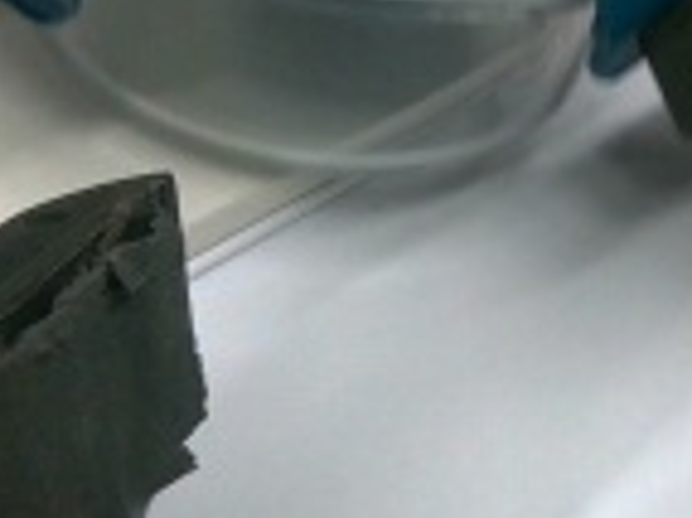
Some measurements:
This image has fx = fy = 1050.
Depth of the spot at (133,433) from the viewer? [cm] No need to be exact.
Around 8 cm

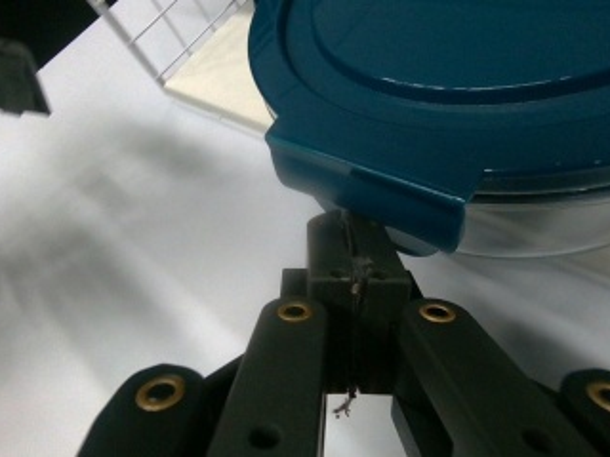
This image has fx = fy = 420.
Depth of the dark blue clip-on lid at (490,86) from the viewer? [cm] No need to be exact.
Around 9 cm

